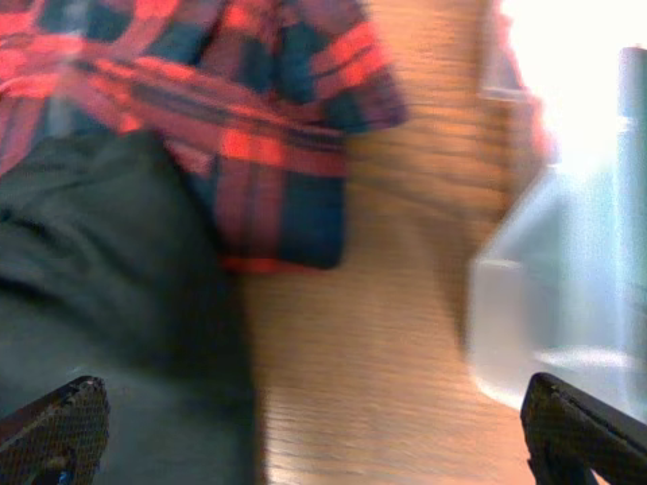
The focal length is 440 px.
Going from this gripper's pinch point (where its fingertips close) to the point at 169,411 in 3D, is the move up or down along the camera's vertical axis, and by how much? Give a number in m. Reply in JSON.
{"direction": "down", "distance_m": 0.036}

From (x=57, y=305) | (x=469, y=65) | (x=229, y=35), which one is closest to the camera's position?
(x=57, y=305)

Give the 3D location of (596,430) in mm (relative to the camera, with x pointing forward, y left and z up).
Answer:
(70, -43, -30)

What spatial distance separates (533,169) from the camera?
0.853 ft

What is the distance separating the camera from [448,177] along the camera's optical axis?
257mm

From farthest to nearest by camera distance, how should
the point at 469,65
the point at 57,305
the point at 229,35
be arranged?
the point at 469,65 > the point at 229,35 > the point at 57,305

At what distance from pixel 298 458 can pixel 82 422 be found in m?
0.15

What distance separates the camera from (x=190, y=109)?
0.20 metres

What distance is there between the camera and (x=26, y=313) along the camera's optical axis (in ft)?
0.55

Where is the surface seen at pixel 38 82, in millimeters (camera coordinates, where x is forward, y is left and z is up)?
(219, 147, 82)

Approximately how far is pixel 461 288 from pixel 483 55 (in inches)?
6.00

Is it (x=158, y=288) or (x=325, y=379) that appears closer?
(x=158, y=288)

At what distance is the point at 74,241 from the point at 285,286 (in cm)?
10.4

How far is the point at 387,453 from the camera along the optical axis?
0.700ft

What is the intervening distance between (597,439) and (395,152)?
20.9 centimetres

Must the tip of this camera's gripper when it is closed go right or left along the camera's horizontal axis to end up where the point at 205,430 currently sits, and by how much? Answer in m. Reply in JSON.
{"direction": "left", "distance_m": 0.045}

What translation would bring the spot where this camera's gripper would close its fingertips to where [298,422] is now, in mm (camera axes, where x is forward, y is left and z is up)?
(121, 8, -55)

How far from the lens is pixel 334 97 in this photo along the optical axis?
0.26 metres

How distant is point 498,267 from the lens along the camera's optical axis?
240mm

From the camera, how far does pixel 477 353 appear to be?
228mm

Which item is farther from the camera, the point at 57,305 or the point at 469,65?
the point at 469,65

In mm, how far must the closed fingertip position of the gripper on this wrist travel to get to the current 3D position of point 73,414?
46

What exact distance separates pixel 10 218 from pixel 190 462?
131 millimetres

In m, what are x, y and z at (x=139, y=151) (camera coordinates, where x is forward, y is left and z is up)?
(0.184, 0.079, 0.039)

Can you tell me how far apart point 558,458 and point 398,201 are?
18.3 cm

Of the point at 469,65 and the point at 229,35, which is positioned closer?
the point at 229,35

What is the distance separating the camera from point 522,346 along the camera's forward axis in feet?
0.75
